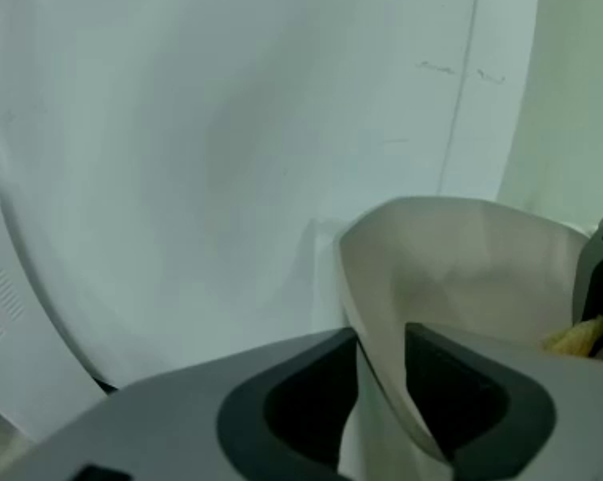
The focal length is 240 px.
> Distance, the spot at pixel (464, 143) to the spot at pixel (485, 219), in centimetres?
About 10.4 centimetres
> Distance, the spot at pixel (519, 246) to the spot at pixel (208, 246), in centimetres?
About 42.0 centimetres
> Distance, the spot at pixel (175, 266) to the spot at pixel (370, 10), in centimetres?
About 44.4 centimetres
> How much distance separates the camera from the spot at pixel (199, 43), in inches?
About 9.3 inches
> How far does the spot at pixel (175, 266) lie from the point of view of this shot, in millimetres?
About 398 millimetres
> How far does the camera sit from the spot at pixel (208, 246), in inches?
About 14.5 inches
